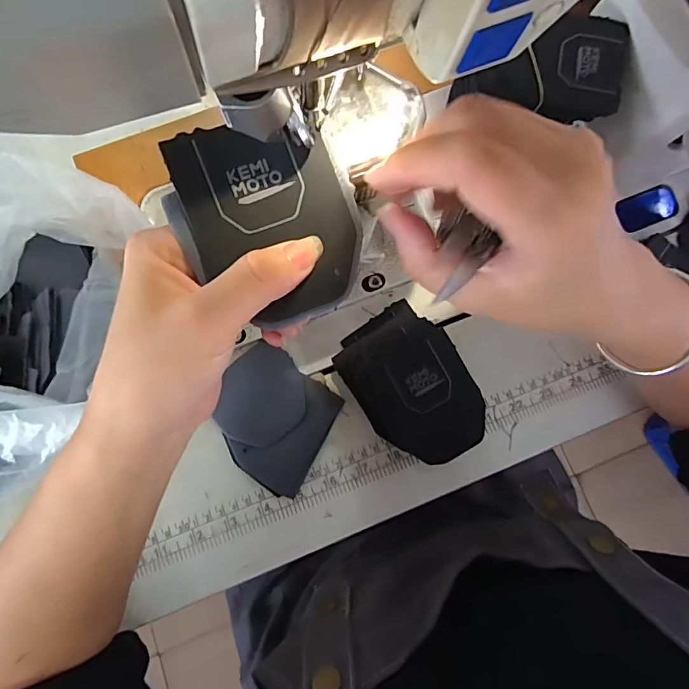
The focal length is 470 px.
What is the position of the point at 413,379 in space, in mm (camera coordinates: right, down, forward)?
(46, 23, 318)

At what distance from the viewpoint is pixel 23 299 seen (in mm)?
341

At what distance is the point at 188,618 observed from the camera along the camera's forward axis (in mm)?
1014

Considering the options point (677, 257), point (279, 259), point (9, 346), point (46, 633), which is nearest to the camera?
point (279, 259)

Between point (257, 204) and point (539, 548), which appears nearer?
point (257, 204)

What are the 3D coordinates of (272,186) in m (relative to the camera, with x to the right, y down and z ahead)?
(-0.029, -0.064, 0.191)

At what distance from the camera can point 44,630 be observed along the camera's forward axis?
22.7 cm

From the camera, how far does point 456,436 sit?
1.037ft

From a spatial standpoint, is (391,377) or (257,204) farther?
(391,377)

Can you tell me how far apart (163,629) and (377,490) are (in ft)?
2.965

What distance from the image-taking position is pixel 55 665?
9.65 inches

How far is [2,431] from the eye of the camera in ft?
0.920

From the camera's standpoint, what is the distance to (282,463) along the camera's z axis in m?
0.343

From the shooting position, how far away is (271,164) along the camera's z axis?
0.625ft

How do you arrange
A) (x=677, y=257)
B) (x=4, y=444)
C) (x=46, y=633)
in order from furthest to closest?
(x=677, y=257), (x=4, y=444), (x=46, y=633)

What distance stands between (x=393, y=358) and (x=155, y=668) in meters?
0.996

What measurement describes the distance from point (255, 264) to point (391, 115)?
90 mm

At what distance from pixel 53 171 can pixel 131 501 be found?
0.758 ft

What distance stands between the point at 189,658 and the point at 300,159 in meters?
1.127

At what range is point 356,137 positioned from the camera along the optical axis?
20.6 centimetres

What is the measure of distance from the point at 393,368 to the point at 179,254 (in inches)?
6.76

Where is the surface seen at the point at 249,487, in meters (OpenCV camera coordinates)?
(-0.069, 0.105, 0.344)

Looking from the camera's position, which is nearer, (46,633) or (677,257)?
(46,633)
